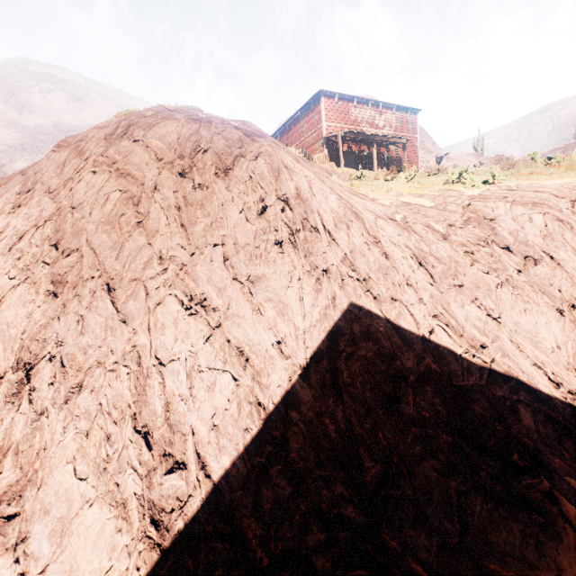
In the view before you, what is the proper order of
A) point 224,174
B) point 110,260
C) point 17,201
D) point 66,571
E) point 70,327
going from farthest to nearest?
1. point 17,201
2. point 224,174
3. point 110,260
4. point 70,327
5. point 66,571

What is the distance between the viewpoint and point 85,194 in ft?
19.1

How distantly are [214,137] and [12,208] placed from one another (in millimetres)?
5030

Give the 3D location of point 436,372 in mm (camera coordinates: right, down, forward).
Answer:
(2251, 1279, 4379)

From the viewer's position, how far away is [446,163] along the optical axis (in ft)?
129

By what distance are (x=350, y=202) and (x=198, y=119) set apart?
395 cm

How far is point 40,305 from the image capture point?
15.1 feet

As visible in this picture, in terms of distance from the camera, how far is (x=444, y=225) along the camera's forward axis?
20.2 feet

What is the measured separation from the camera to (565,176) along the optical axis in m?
7.93

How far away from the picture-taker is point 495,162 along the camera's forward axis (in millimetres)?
10266

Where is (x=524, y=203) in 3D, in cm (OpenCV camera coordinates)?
(518, -185, 632)

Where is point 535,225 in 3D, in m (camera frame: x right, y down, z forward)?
(5.06, -1.28, 5.90)

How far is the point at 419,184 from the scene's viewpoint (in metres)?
8.50

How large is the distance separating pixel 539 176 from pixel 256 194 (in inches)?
317

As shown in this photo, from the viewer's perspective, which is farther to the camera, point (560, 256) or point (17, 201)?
point (17, 201)

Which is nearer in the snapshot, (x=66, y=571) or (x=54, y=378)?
(x=66, y=571)

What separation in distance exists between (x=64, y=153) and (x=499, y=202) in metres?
10.8

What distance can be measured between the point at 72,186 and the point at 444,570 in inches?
336

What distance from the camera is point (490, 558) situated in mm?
2955

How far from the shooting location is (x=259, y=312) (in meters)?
4.51

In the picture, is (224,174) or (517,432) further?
(224,174)

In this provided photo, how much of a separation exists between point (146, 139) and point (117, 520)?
260 inches

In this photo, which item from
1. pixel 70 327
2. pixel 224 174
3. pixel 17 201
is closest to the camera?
pixel 70 327
